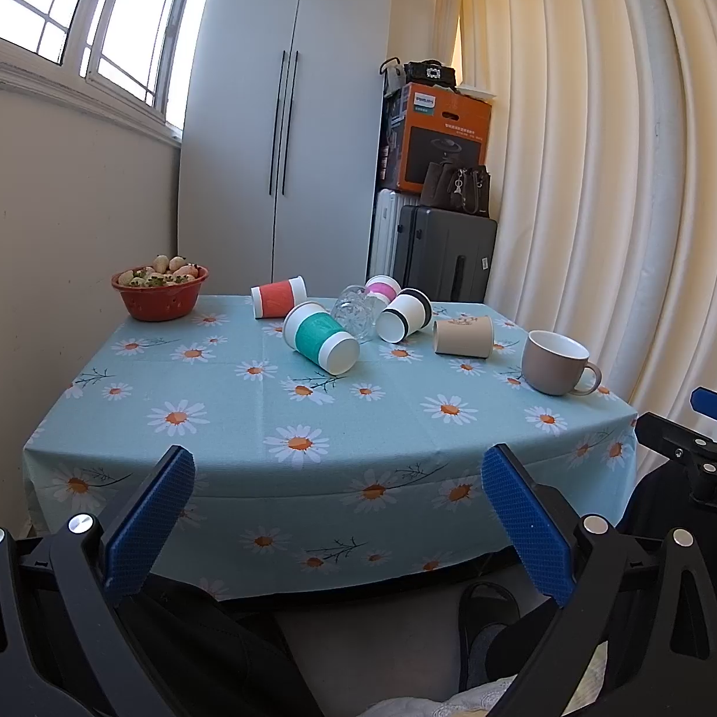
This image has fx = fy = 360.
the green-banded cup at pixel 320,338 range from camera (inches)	17.9
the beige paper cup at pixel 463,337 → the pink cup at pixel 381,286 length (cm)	20.3
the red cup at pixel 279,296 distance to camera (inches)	24.2
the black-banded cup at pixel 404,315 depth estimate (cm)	57.0
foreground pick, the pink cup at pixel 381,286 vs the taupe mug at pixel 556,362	taupe mug
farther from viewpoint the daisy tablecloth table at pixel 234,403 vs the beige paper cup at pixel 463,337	beige paper cup
